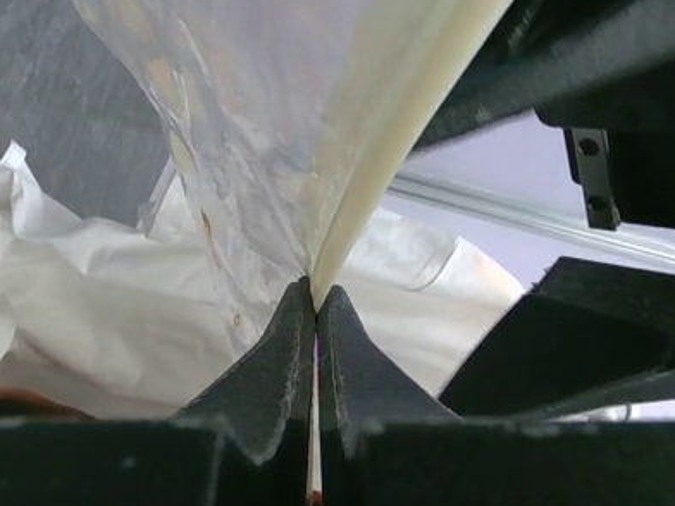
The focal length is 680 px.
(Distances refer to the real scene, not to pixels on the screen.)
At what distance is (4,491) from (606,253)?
40.49 inches

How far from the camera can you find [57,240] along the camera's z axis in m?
0.468

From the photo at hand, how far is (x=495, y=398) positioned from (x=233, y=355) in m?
0.444

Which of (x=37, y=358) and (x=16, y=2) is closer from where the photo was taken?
(x=16, y=2)

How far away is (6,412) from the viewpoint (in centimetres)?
45.6

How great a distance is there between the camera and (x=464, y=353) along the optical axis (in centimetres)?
51.6

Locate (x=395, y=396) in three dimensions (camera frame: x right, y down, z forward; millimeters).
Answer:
(7, 18, 88)

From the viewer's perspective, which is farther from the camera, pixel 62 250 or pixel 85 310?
pixel 85 310

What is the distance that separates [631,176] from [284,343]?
0.140m

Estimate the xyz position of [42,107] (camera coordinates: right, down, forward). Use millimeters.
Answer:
(-245, -121, 545)

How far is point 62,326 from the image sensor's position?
1.903 feet

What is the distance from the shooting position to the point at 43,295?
0.572m

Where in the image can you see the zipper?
[476,42]

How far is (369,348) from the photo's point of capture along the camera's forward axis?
0.356 feet

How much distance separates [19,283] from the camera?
55.5 centimetres

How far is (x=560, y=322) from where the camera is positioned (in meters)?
0.186

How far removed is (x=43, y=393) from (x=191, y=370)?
0.135 m

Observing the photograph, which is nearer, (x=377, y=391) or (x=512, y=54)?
(x=377, y=391)
